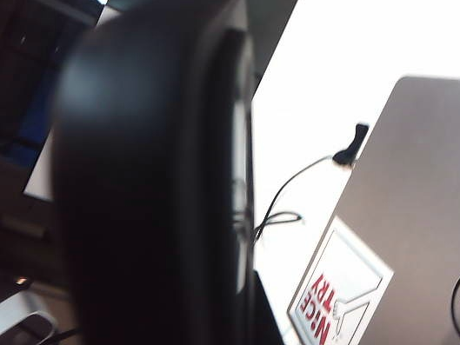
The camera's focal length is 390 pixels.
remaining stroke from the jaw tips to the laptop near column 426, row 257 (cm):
10.0
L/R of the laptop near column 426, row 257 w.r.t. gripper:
right
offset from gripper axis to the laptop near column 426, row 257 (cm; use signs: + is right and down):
[9.9, 10.0]
